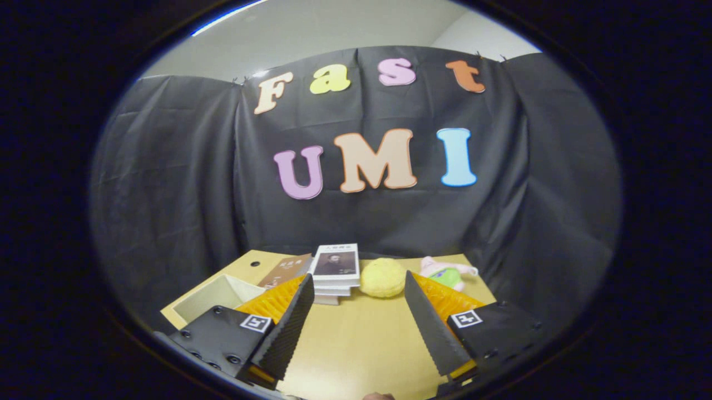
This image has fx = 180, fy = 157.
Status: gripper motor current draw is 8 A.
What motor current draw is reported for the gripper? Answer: The reported gripper motor current draw is 8 A.
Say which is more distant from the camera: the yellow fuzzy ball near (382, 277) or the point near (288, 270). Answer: The point near (288, 270).
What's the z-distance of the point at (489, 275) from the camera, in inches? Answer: 33.3 inches.
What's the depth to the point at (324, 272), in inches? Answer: 22.8 inches.
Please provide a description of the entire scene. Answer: A two-jawed gripper with black and orange parts extends over a light wooden table, seen through a wide-angle lens. On the table are a stack of books, a round yellow fuzzy object, a pink and green soft-looking item, and a pale open-topped box. Behind the table hangs a black cloth bearing colourful letters that spell "Fast UMI".
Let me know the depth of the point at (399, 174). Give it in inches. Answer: 34.0 inches.
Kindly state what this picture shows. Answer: The picture shows a gripper facing a wooden table with books and soft-looking objects, in front of a black cloth decorated with colourful letters.
